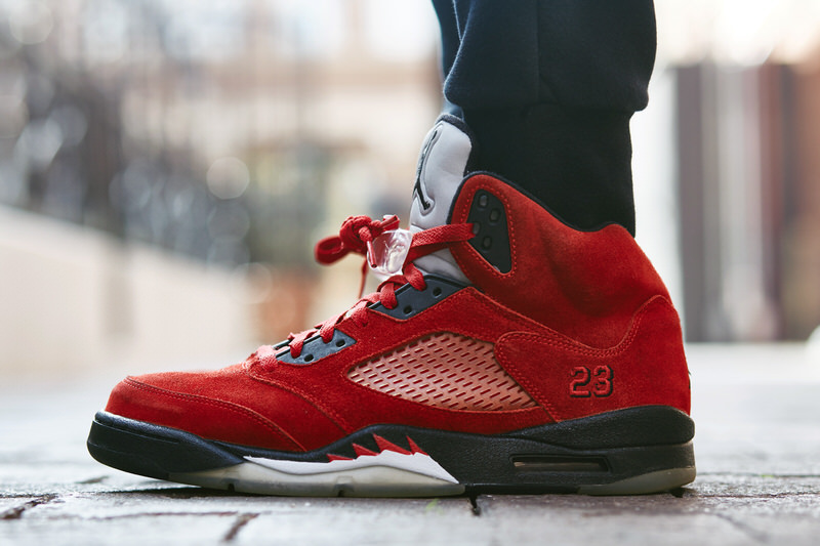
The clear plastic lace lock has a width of 19 mm.
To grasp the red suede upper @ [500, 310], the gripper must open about 120 mm.
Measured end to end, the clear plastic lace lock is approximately 28 mm.
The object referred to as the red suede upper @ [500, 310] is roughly 282 mm long.
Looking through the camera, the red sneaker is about 611 mm away.
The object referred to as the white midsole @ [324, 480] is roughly 144 mm long.
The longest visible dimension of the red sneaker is 298 mm.
